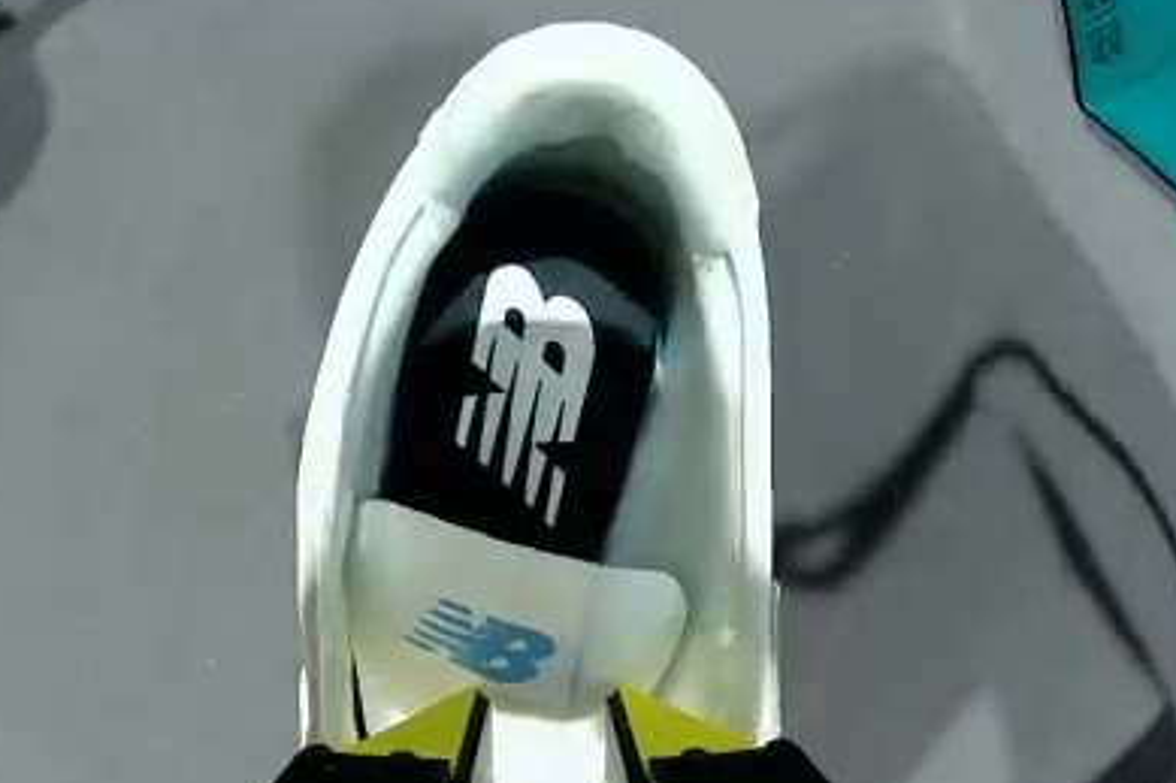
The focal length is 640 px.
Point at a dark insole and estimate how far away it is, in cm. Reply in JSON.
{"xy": [539, 324], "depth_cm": 14.8}
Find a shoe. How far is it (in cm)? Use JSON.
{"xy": [539, 442], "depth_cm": 15.3}
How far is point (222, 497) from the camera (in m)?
0.193
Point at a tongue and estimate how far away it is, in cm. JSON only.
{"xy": [458, 609], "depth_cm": 11.4}
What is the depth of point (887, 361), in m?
0.194
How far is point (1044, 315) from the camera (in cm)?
19.3
